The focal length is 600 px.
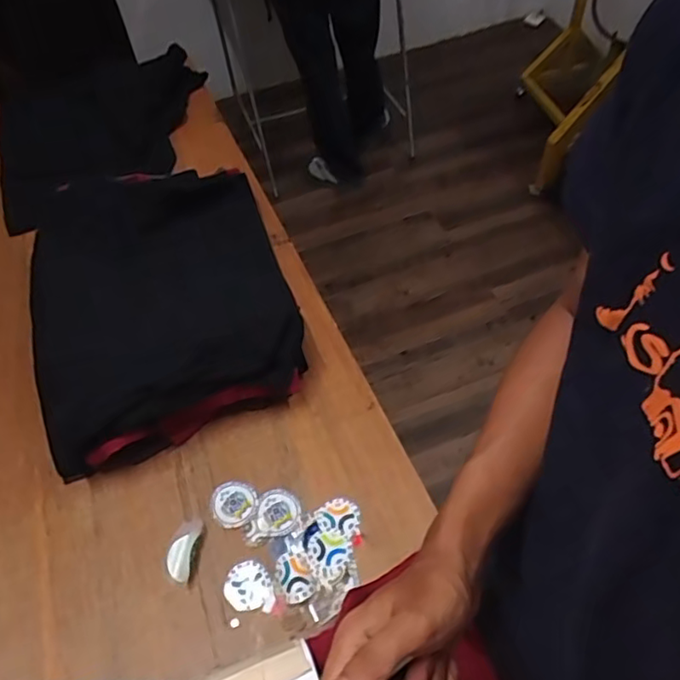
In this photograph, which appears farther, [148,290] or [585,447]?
[148,290]

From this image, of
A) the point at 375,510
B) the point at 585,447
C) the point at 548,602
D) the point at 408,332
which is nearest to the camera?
the point at 585,447

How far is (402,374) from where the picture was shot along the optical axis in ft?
6.03

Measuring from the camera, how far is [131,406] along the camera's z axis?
74.0cm

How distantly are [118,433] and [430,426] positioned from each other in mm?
1115

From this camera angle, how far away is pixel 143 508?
789 millimetres

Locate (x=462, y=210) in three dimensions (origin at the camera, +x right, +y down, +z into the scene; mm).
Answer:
(483, -510, 2370)

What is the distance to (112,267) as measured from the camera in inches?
41.11

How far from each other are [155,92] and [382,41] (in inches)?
60.61

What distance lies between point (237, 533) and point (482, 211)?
6.228ft

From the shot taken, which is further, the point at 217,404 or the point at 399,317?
the point at 399,317

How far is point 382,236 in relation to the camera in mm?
2282

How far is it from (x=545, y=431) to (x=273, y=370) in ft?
1.43

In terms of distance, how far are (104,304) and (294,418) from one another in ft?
1.35

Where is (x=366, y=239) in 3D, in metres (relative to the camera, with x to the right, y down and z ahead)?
(0.102, -0.379, 2.273)

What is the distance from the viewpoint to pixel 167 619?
0.70m

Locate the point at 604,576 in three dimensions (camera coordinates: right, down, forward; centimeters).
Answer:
(15.8, 14.1, 35.8)

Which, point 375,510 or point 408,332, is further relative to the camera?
point 408,332

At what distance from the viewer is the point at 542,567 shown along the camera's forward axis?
435mm

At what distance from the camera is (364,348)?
1901mm

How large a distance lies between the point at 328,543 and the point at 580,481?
16.75 inches

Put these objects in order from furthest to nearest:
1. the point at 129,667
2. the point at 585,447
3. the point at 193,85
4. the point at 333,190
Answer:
the point at 333,190, the point at 193,85, the point at 129,667, the point at 585,447

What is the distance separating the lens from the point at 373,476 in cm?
80.5
